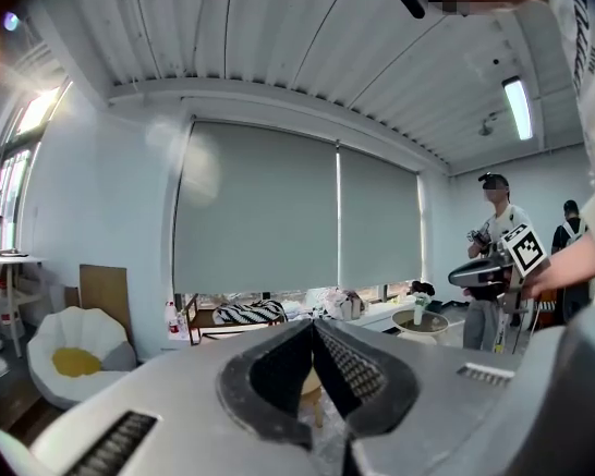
- I'd like the distance from the camera to the point at (x=437, y=141). I need it in feet. Roughly is fine. Just the number.
= 6
- Can you see whether the point at (x=178, y=143) or the point at (x=353, y=267) is farther from the camera?
= point at (x=353, y=267)
- Give me the range from the camera to the point at (x=284, y=127). I need it in feet. Roughly is fine. Just the number.
= 5
- Length of the straight line joining the point at (x=353, y=267) and the point at (x=405, y=308) (feet)? Roughly is fine. Just the number.
= 3
- How far away does the point at (x=405, y=308) sit from the point where this was shot (feet)? Roughly is fine. Just the number.
= 6
- How far away does the point at (x=350, y=285) sit from the point where this was shot (feet)? Roughly is fine. Just the number.
= 6
- Estimate the camera's range to the point at (x=322, y=314). I need it in feet. Roughly is fine. Just the number.
= 6
